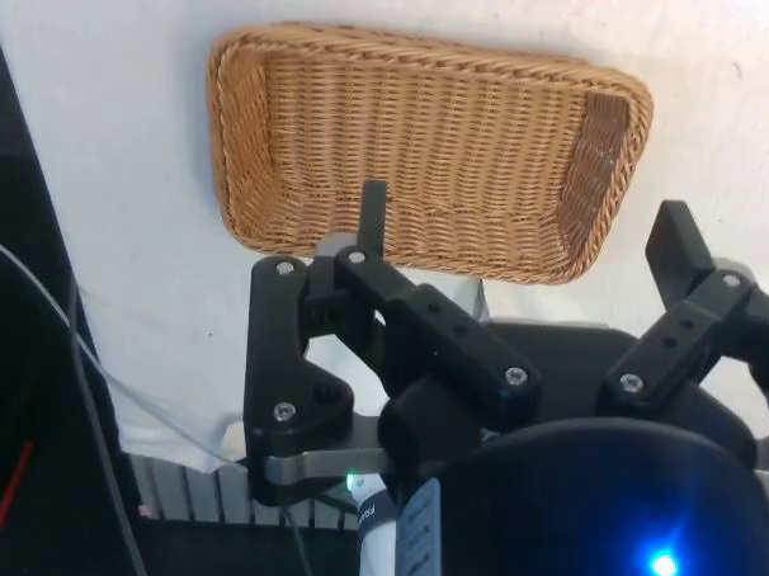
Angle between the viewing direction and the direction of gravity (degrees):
44 degrees
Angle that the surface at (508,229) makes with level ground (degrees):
70 degrees
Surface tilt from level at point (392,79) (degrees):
2 degrees
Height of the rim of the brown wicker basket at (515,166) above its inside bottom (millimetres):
56 mm
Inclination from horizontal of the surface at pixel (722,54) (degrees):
0 degrees
